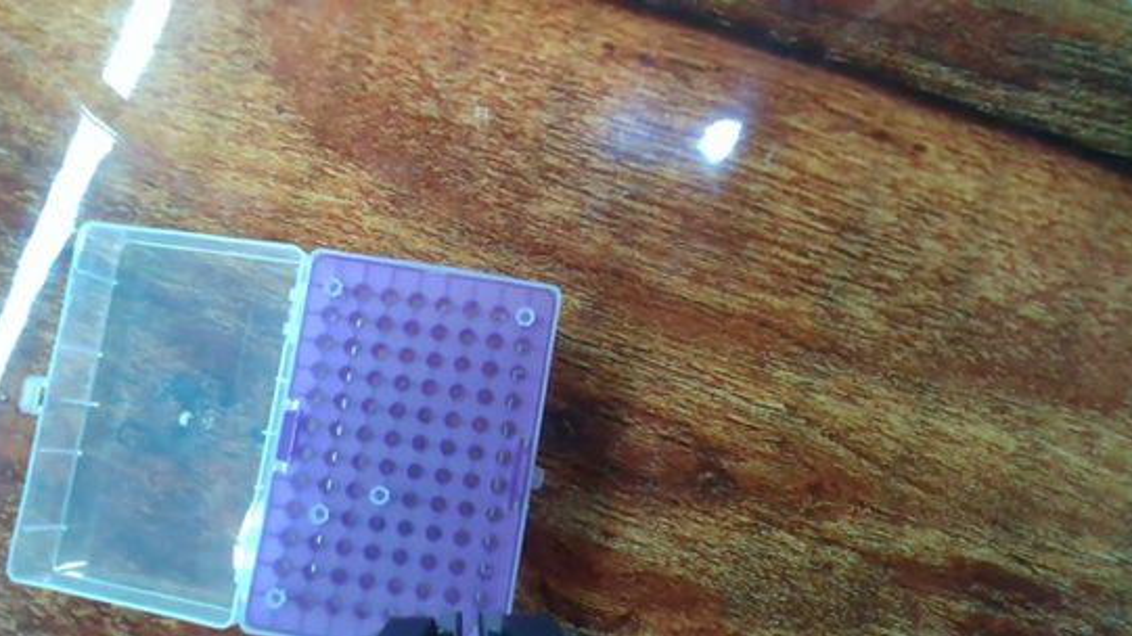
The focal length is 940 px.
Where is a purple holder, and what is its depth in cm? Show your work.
Pixel: (383, 526)
Edges: (271, 434), (530, 483)
Size in the image = sqrt((530 - 271)**2 + (483 - 434)**2) = 264 px
Actual size ~ 8.3 cm
Depth = focal length * actual size / size in the image = 940 * 8.3 / 264 = 29.6 cm
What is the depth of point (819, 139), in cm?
34.8
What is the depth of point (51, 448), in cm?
33.5
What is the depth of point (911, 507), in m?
0.33
